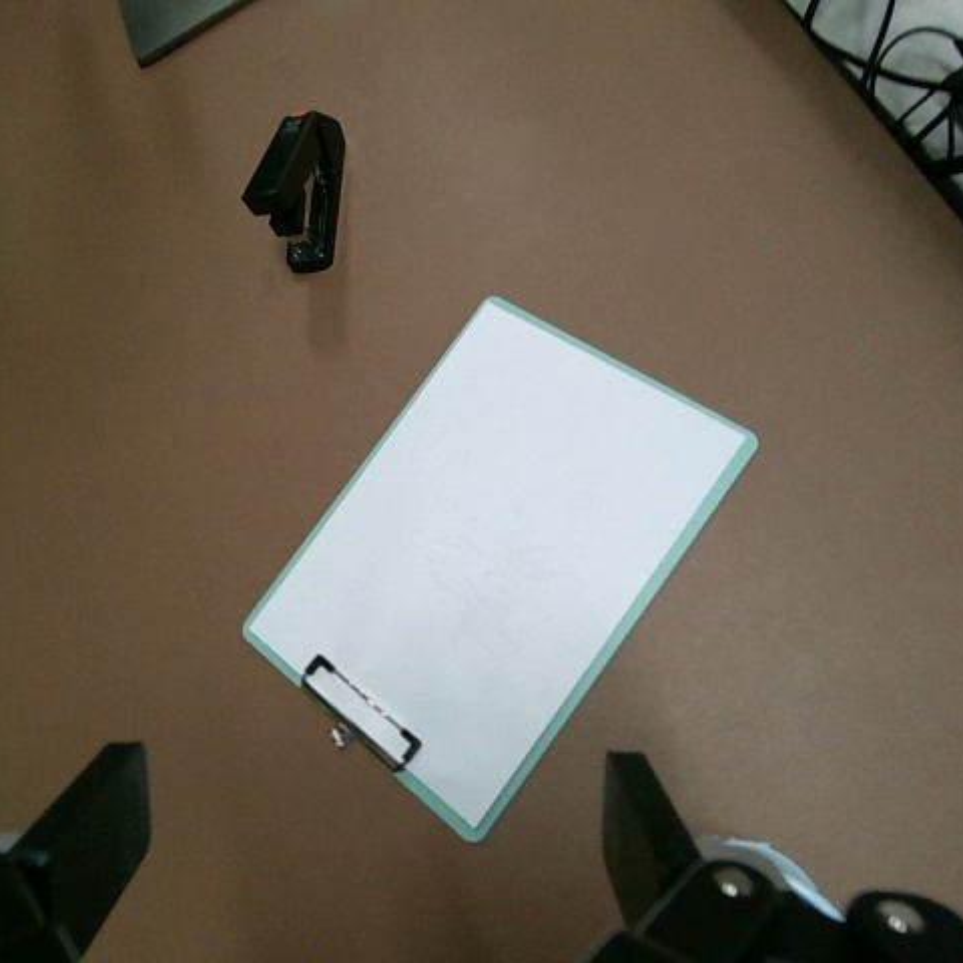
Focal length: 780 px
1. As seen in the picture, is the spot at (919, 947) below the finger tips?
yes
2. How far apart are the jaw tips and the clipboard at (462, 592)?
~35 cm
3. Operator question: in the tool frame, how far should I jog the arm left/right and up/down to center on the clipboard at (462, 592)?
right by 3 cm; down by 5 cm
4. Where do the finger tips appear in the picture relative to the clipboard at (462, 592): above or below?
below
